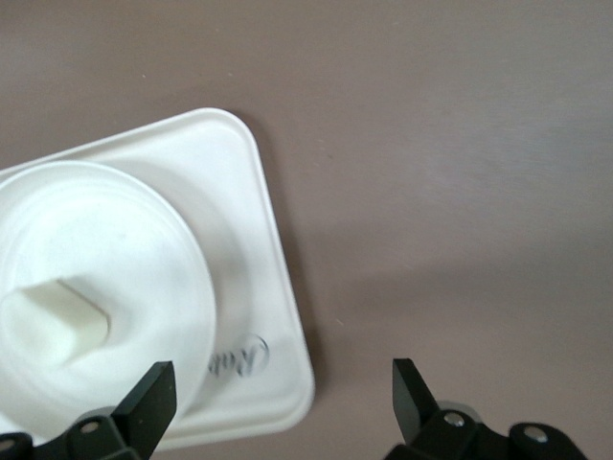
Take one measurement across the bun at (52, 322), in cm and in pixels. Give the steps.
Actual span ≈ 5.7 cm
Edge pixels: (34, 286), (71, 359)
Apparent span = √((71 − 34)² + (359 − 286)²) = 82 px
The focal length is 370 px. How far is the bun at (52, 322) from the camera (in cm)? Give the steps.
Distance = focal length × actual span / apparent span = 370 × 5.7 / 82 = 25.7 cm
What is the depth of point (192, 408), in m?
0.27
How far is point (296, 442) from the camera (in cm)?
25.9
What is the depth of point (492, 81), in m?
0.23
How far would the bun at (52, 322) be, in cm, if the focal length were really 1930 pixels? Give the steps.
Distance = focal length × actual span / apparent span = 1930 × 5.7 / 82 = 134.2 cm
